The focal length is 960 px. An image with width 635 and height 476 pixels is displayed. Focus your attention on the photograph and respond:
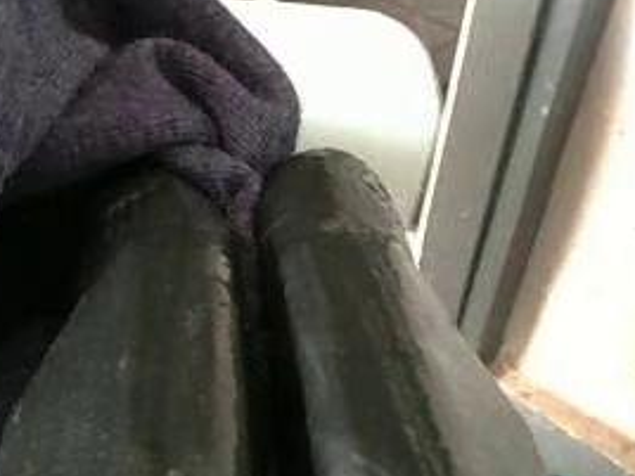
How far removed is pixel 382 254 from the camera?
0.249ft

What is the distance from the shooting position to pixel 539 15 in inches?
27.49

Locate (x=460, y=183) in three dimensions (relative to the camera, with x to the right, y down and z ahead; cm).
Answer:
(11.6, -4.7, 82.7)

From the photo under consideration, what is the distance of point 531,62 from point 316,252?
26.95 inches

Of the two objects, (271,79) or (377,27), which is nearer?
(271,79)

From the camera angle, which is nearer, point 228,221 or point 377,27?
point 228,221

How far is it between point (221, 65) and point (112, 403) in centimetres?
5.2

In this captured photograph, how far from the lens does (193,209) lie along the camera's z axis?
0.263 ft

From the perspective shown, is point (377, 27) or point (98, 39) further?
point (377, 27)

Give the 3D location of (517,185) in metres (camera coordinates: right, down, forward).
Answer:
(0.156, -0.043, 0.802)

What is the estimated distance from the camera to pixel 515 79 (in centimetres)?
73.8

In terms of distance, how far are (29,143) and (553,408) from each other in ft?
2.99

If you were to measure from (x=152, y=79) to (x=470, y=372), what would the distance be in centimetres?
4.3

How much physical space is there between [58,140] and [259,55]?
29mm

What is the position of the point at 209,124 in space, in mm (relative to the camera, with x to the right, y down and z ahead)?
(-10, -11, 93)

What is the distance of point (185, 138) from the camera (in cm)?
9.0

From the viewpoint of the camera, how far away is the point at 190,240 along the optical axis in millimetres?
74

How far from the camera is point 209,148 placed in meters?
0.09

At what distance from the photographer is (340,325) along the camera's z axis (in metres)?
0.07

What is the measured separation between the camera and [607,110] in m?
0.77
